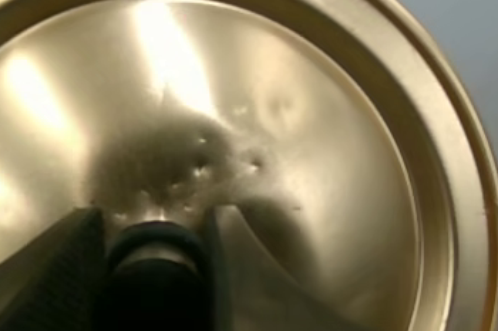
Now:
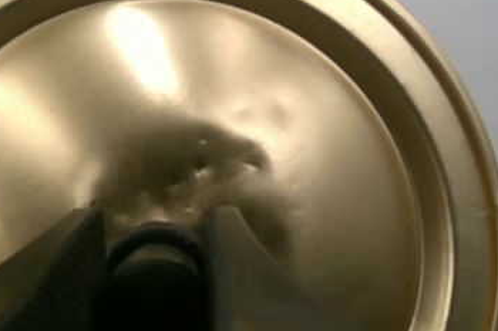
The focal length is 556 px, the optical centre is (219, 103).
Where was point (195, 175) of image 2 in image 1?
moved
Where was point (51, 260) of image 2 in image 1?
on the gripper
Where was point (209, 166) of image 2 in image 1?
moved
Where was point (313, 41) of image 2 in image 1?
moved
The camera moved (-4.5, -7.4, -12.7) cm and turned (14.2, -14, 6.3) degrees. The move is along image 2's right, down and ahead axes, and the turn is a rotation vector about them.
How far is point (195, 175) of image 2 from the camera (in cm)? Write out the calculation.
Match in image 1: it moved, so can't triangulate
Depth ≈ 15.2 cm
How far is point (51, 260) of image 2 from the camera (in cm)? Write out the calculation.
Match in image 1: it moves with the camera, so can't triangulate
Depth ≈ 9.2 cm
